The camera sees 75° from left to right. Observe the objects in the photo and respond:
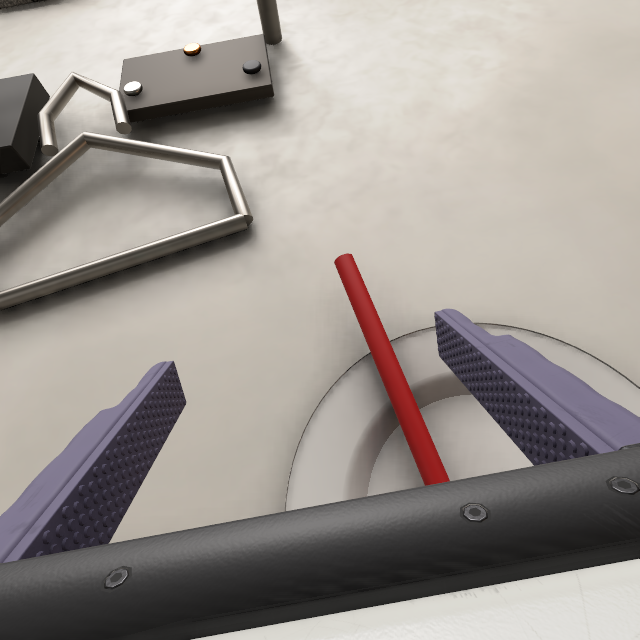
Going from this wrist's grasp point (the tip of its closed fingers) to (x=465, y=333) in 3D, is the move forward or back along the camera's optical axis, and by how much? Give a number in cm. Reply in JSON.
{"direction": "back", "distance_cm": 3.8}

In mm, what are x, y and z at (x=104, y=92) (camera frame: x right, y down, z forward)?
(-239, -253, 464)

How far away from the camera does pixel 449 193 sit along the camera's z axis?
0.398 meters

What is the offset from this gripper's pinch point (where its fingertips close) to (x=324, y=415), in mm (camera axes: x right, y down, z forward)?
(9, 47, 81)

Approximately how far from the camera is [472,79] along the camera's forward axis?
0.476 meters

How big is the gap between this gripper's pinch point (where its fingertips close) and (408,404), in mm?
97

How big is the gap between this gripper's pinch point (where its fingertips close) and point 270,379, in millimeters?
124

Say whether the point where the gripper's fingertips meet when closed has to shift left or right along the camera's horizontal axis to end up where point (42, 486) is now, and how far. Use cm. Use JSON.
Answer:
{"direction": "left", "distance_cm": 7.2}

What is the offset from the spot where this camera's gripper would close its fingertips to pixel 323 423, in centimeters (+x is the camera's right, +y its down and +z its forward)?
(0.8, 5.2, 7.9)

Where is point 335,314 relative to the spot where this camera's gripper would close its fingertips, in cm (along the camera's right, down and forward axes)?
(1.9, -2.3, 13.9)

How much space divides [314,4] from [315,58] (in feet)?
0.432

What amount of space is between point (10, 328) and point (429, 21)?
1.961 feet

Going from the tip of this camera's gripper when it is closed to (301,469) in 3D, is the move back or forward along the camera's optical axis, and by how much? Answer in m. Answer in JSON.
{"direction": "forward", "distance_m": 0.066}

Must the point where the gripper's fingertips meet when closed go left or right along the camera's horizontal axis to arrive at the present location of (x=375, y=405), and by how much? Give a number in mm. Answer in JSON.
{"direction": "right", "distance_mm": 45}

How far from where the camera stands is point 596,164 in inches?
15.68

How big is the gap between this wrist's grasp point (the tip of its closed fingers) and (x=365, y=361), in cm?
10.6

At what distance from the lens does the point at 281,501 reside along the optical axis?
28.1cm

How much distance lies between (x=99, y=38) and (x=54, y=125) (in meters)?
0.232

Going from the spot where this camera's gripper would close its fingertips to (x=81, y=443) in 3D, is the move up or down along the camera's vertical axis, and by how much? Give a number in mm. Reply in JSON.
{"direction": "down", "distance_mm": 22}

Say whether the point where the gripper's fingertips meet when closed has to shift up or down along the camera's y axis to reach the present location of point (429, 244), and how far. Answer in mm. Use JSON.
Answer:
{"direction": "up", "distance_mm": 86}
